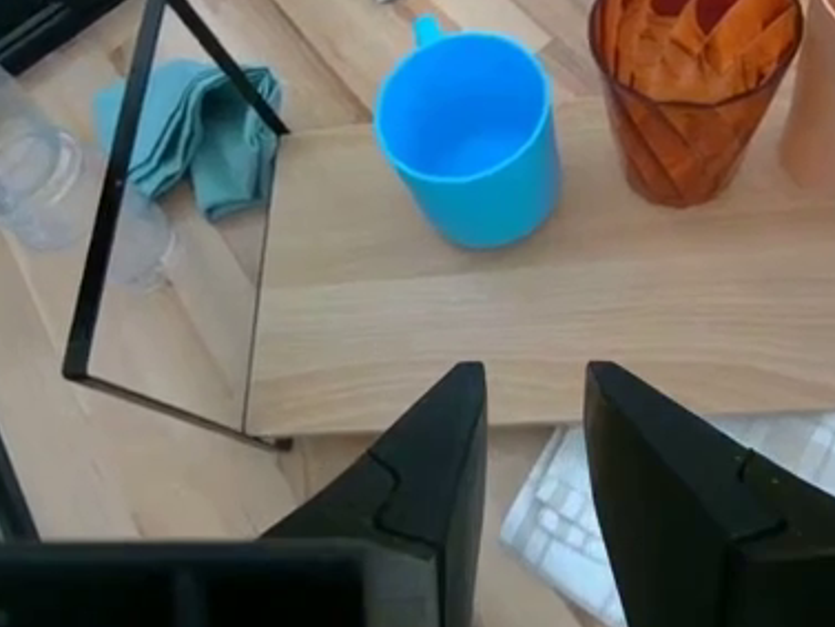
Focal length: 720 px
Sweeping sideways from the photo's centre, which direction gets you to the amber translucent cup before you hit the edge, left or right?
Right.
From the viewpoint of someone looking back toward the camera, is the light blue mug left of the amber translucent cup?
No.
